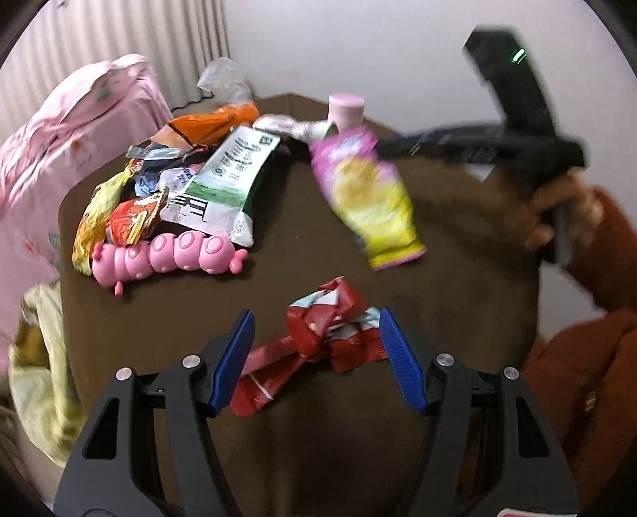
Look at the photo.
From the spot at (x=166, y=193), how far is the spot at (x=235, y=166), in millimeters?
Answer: approximately 72 mm
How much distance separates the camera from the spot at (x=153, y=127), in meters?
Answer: approximately 0.403 m
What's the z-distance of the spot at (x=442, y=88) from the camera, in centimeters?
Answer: approximately 53.7 cm
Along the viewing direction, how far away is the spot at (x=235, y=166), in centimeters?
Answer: approximately 21.7 cm
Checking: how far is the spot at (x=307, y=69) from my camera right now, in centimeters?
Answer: approximately 96.7 cm
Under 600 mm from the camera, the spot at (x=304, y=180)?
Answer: yes
